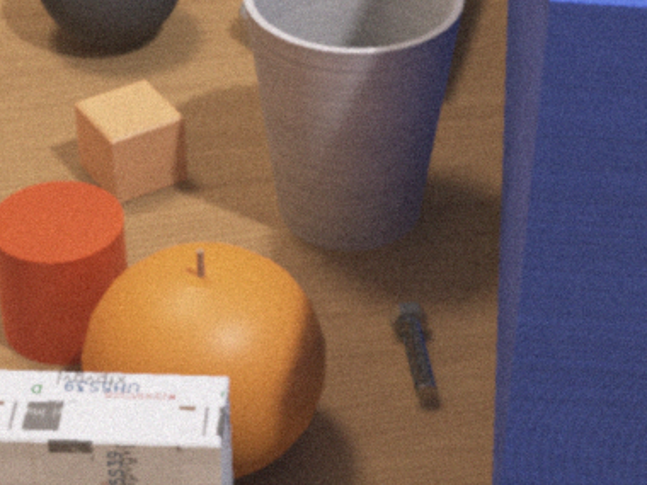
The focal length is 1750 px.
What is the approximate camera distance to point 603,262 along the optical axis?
46.1 centimetres

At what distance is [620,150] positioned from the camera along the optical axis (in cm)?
43.8

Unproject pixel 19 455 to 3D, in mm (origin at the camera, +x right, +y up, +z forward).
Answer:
(-88, -62, 513)

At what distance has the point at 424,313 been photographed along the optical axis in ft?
2.122

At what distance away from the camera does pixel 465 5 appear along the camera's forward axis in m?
0.834

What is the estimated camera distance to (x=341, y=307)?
66.2 cm

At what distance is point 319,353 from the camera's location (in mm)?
571

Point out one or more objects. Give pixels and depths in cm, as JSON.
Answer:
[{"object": "cup", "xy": [351, 99], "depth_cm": 63.2}]

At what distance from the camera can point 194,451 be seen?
50.9cm

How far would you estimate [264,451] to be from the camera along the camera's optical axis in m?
0.563

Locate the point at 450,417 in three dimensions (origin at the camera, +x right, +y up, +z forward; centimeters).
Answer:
(4.5, -6.2, 61.6)
